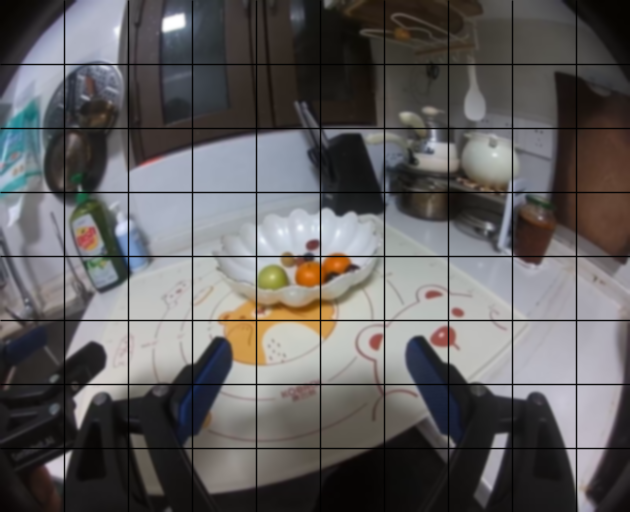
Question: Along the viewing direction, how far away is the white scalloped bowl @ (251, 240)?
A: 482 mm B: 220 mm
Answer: A

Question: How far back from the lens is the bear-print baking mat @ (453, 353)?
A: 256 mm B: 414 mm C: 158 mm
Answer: A

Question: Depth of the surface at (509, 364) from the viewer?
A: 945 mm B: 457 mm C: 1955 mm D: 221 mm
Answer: D

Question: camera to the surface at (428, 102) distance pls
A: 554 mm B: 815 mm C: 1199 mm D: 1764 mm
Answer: A

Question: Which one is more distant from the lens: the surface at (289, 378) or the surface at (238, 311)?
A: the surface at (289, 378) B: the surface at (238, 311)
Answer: B

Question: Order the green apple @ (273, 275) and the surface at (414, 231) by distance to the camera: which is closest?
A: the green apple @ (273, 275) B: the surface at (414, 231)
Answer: A

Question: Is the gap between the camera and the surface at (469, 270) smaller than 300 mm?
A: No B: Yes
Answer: A

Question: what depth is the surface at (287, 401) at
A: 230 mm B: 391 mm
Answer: A

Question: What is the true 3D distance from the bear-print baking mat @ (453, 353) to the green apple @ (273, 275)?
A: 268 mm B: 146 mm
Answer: A

